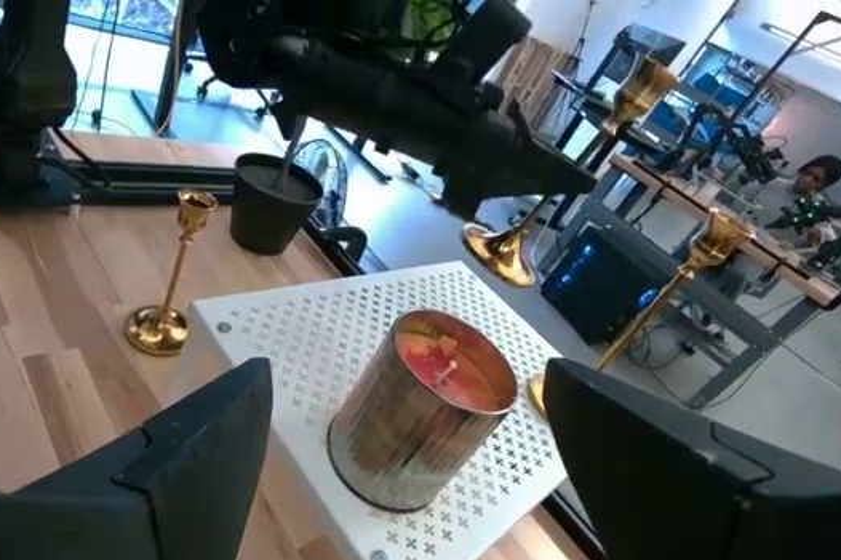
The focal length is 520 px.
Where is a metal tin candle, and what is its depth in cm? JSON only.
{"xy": [432, 399], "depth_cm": 24.5}
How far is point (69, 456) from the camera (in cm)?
39.2
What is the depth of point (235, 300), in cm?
37.1
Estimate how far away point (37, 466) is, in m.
0.377
